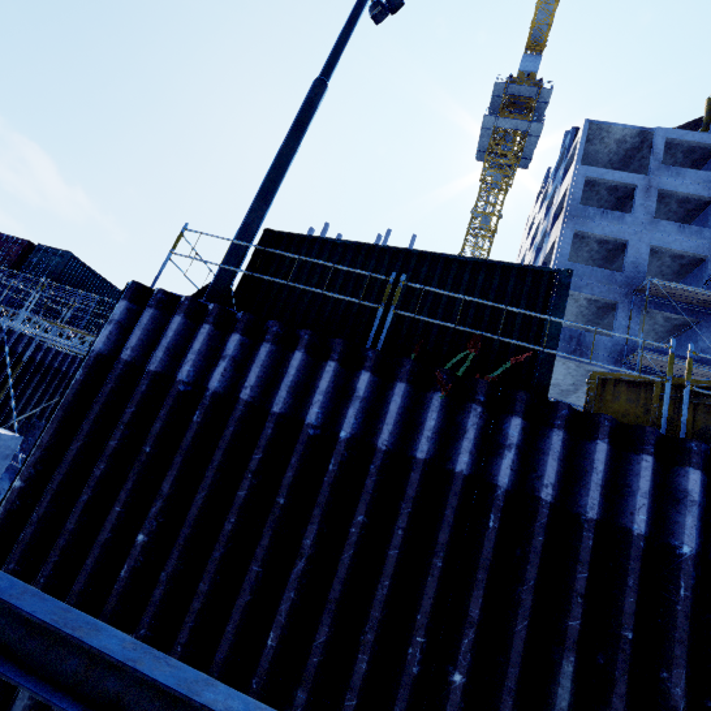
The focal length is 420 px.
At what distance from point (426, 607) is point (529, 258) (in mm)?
34770

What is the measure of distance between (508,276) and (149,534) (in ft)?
21.8

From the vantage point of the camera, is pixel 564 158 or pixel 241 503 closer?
pixel 241 503

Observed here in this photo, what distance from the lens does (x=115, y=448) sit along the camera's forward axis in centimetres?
568

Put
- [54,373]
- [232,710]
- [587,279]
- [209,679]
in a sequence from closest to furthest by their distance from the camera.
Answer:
[232,710] → [209,679] → [54,373] → [587,279]

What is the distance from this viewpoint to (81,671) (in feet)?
9.39

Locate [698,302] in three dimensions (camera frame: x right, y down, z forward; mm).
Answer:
(17277, -2659, 21043)

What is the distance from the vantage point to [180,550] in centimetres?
512

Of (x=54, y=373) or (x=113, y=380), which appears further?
(x=54, y=373)

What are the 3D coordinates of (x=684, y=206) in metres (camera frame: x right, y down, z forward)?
(19.99, -9.08, 25.35)

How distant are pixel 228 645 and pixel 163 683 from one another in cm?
238

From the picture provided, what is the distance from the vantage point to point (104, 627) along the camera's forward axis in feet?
10.1

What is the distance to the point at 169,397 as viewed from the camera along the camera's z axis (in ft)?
19.1

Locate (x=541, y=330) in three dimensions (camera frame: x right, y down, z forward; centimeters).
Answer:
(298, -41, 670)

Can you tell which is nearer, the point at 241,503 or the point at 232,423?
the point at 241,503

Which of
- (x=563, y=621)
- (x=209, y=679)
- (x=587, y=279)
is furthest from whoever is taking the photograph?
(x=587, y=279)

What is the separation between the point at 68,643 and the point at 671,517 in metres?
5.89

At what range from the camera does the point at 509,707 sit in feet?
14.0

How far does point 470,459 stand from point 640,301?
72.3ft

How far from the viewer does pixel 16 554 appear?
210 inches

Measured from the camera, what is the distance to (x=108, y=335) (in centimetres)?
631

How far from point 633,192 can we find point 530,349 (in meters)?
25.8

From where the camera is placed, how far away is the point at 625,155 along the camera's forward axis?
27.9m
